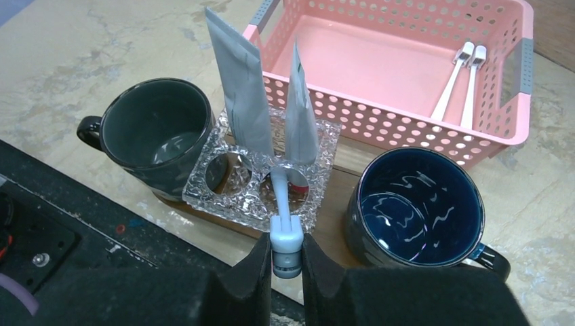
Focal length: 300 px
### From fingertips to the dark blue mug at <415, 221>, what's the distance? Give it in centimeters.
The fingertips are 16.7 centimetres from the dark blue mug at <415, 221>.

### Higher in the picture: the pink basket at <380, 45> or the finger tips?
The pink basket at <380, 45> is higher in the picture.

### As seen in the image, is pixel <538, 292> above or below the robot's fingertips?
Pixel <538, 292> appears below the robot's fingertips in the image.

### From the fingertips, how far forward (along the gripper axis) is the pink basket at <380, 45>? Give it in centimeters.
Around 34.4 centimetres forward.

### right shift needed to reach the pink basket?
yes

